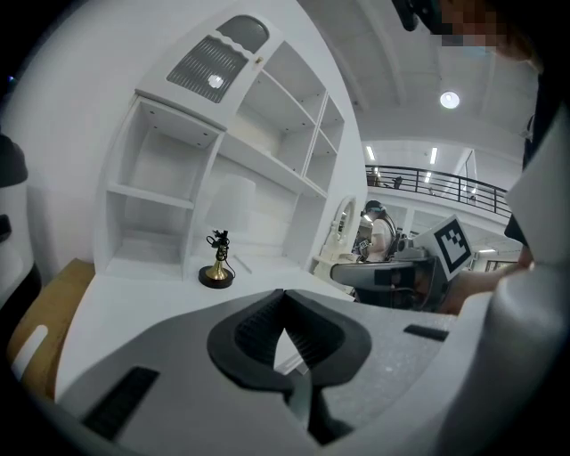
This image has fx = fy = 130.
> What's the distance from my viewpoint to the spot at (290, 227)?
999 millimetres
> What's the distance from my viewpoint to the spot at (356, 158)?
1634 millimetres
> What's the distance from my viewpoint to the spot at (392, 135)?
2994 millimetres
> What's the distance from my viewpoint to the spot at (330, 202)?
1380 millimetres
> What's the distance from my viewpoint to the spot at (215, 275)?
436 millimetres
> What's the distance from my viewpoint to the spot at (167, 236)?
478 millimetres
